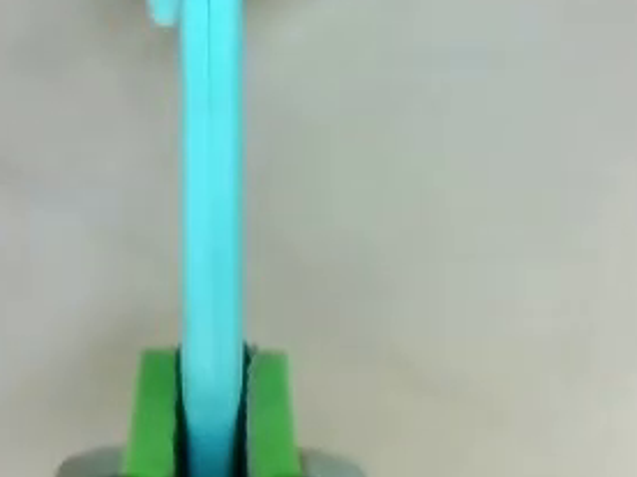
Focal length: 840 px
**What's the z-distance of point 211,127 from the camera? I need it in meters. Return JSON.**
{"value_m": 0.129}

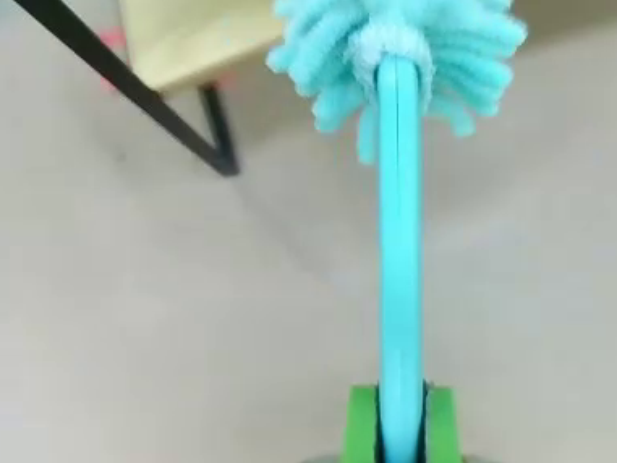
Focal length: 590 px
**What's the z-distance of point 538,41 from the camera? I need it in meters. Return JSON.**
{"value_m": 0.397}

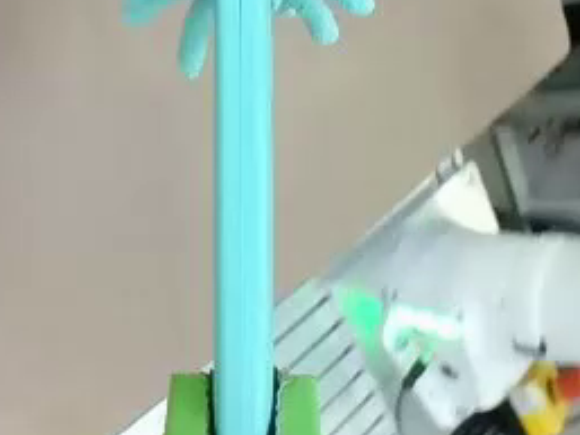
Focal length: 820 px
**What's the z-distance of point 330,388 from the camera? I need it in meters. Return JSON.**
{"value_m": 0.781}

